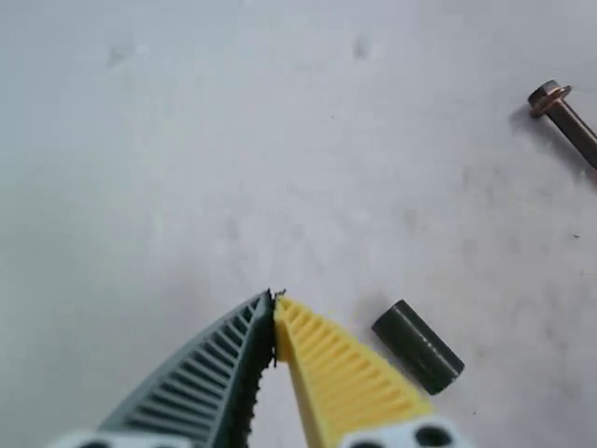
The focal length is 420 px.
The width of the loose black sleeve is 17 mm.
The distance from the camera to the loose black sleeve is 160 mm.
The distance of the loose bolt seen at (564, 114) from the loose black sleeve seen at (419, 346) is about 136 mm.
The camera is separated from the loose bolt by 202 mm.
